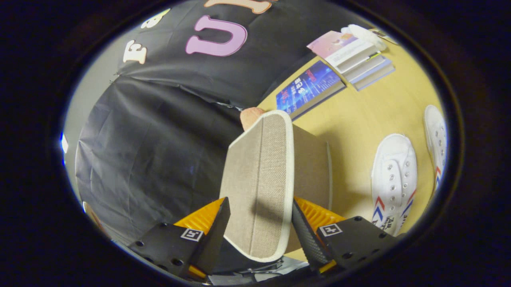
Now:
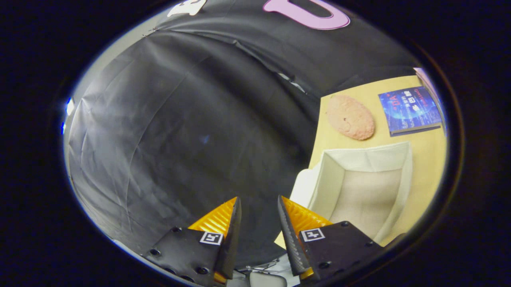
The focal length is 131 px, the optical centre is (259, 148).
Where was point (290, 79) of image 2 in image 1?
[226, 104]
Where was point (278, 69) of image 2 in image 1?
[215, 99]
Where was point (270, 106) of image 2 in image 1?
[212, 130]
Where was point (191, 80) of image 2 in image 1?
[155, 124]
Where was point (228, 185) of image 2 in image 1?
[194, 192]
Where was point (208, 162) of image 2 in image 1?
[176, 177]
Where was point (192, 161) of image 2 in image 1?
[166, 178]
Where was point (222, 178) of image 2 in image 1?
[188, 187]
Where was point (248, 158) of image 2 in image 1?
[203, 171]
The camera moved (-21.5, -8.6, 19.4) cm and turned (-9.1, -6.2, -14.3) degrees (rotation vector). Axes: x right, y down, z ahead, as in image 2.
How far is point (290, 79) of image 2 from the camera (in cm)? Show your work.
In image 1: (226, 104)
Lens distortion: too large to triangulate
Depth by eye ≈ 63.1 cm
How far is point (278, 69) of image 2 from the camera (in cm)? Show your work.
In image 1: (215, 99)
Lens distortion: too large to triangulate
Depth by eye ≈ 59.2 cm
